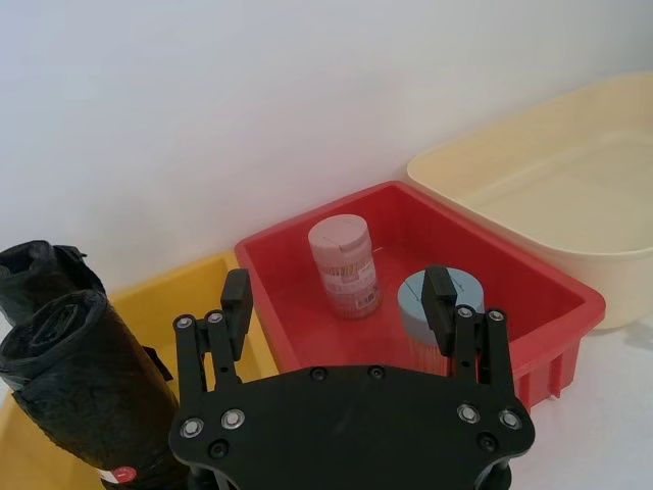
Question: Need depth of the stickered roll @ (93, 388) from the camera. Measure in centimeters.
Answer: About 15.3 cm.

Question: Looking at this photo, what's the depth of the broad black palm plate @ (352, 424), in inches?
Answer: About 4.0 in.

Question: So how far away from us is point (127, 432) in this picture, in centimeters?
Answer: About 16.7 cm.

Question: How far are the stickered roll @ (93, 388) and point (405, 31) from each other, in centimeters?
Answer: About 39.1 cm.

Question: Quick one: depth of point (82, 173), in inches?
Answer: About 12.4 in.

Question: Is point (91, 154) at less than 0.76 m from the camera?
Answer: Yes.

